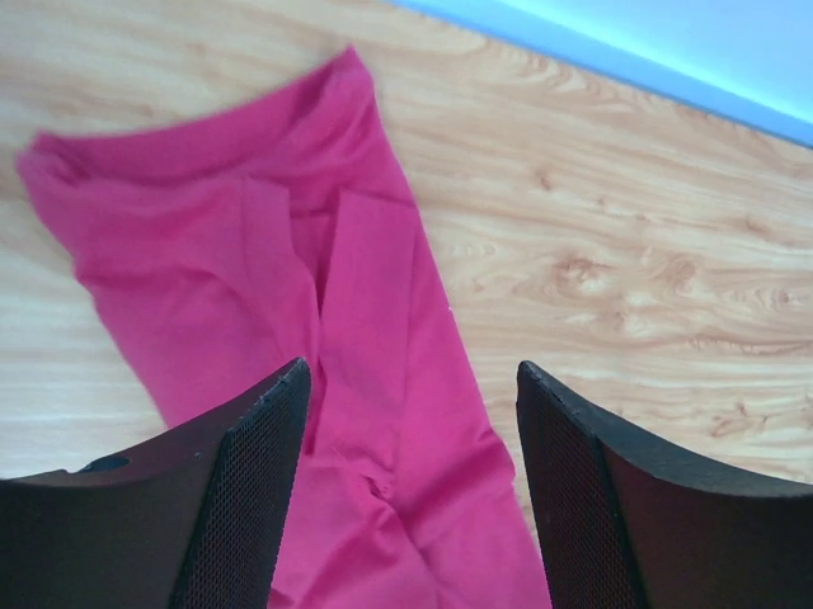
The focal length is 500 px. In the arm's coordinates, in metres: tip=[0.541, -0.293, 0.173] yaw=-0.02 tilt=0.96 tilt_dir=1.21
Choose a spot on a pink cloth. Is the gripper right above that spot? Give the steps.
Pink cloth: pixel (244, 240)
Where the gripper would land: (305, 348)
Error right in the picture ≈ -0.033 m
Error up in the picture ≈ 0.056 m
Picture right, in the arm's axes = (cos(yaw), sin(yaw)) = (cos(-0.02), sin(-0.02)) = (1.000, -0.020)
Picture up, in the arm's axes = (-sin(yaw), cos(yaw)) = (0.020, 1.000)
Move = error right × picture right + error up × picture up = -0.033 × (1.000, -0.020) + 0.056 × (0.020, 1.000) = (-0.032, 0.057) m
Goal = tip + move = (0.541, -0.293) + (-0.032, 0.057) = (0.509, -0.236) m
Length of the move = √((-0.032)² + 0.057²) = 0.065 m
Lined up (within 0.02 m)? 0.065 ≥ 0.02, so no
